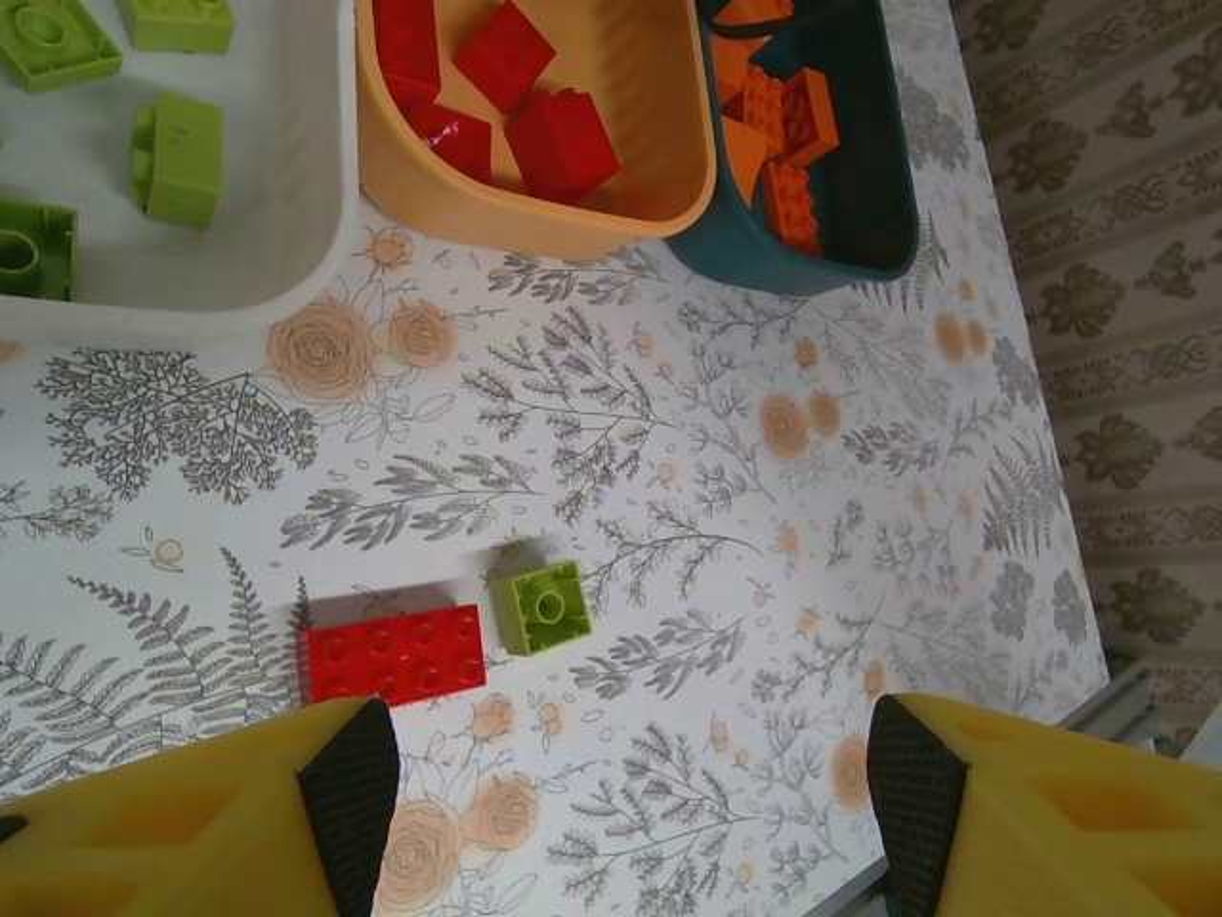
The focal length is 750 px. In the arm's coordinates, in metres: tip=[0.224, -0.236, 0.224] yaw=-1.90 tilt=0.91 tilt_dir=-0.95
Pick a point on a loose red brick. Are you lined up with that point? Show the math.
Loose red brick: at (398, 654)
Spot straight below the gripper: (268, 679)
Gap right in the image ≈ 0.038 m
Gap up in the image ≈ 0.009 m
Image right, in the arm's axes = (cos(yaw), sin(yaw)) = (cos(-1.90), sin(-1.90)) = (-0.323, -0.946)
Image up, in the arm's axes = (-sin(yaw), cos(yaw)) = (0.946, -0.323)
Move = gap right × image right + gap up × image up = 0.038 × (-0.323, -0.946) + 0.009 × (0.946, -0.323) = (-0.004, -0.039) m
Target = tip + move = (0.224, -0.236) + (-0.004, -0.039) = (0.220, -0.275) m
Distance to move = √((-0.004)² + (-0.039)²) = 0.039 m
Lined up (within 0.02 m)? 0.039 ≥ 0.02, so no
